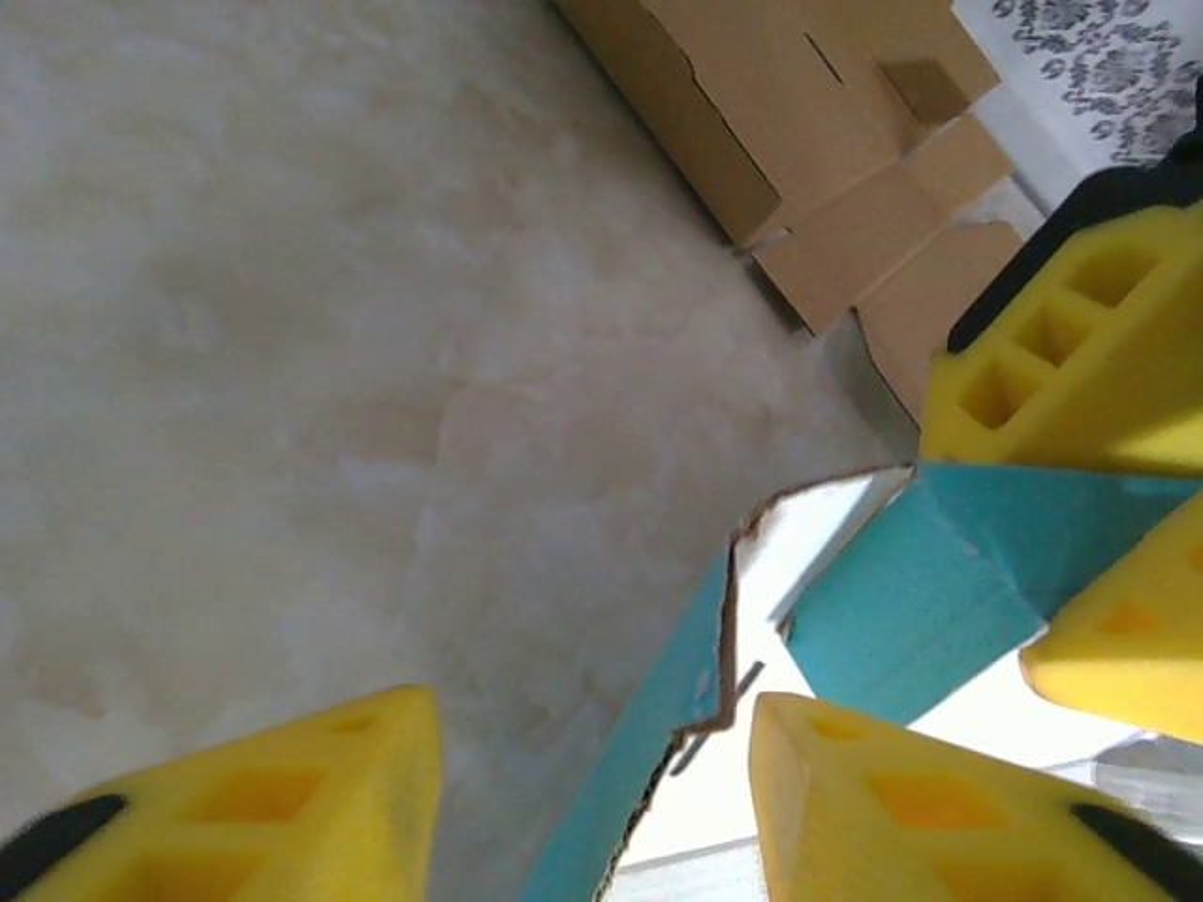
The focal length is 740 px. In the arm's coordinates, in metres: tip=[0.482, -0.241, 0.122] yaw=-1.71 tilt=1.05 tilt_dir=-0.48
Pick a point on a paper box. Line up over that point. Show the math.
Paper box: pixel (899, 577)
Where the gripper would land: (595, 727)
Offset right in the image ≈ 0.034 m
Offset up in the image ≈ 0.019 m
Image right, in the arm's axes = (cos(yaw), sin(yaw)) = (cos(-1.71), sin(-1.71)) = (-0.139, -0.990)
Image up, in the arm's axes = (-sin(yaw), cos(yaw)) = (0.990, -0.139)
Move = offset right × image right + offset up × image up = 0.034 × (-0.139, -0.990) + 0.019 × (0.990, -0.139) = (0.014, -0.036) m
Target = tip + move = (0.482, -0.241) + (0.014, -0.036) = (0.496, -0.277) m
Length of the move = √(0.014² + (-0.036)²) = 0.039 m
Lined up before the move (within 0.02 m)? 0.039 ≥ 0.02, so no
